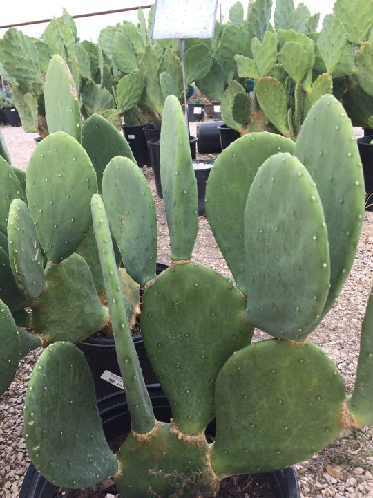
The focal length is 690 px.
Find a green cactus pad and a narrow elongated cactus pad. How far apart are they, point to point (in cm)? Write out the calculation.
Green cactus pad: at (122, 324), depth ≈ 80.5 cm
Narrow elongated cactus pad: at (333, 182), depth ≈ 80.1 cm
Difference in the image plane ≈ 29.8 cm
Depth difference = 80.5 − 80.1 = 0.4 cm
Distance = √(difference in the image plane² + depth difference²) = √(29.8² + 0.4²) = 29.8 cm
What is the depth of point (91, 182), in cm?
100.7
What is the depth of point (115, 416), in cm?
110.2
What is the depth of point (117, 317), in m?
0.80
